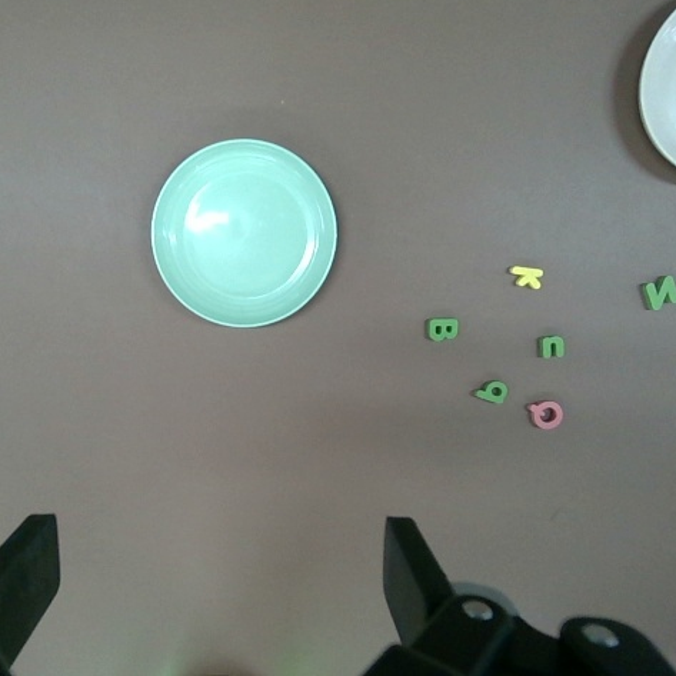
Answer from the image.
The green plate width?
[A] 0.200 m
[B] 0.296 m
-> A
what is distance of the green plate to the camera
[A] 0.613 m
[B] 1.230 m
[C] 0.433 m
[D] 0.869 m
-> A
